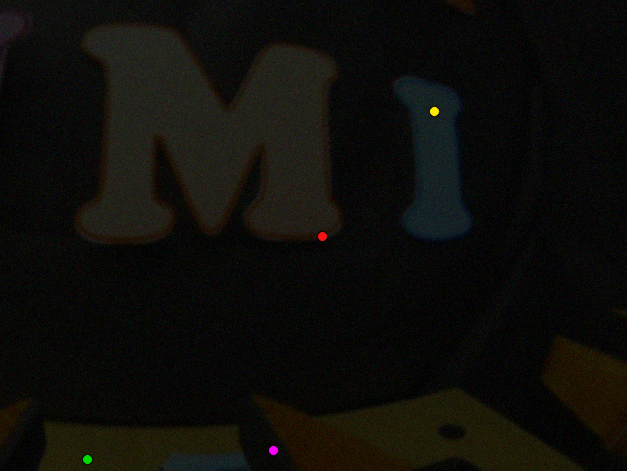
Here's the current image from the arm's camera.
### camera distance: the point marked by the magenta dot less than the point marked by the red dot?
Yes

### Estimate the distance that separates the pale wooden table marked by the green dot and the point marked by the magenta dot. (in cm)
42

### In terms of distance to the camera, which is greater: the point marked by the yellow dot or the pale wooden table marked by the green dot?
point marked by the yellow dot

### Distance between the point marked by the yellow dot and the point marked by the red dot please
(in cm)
30

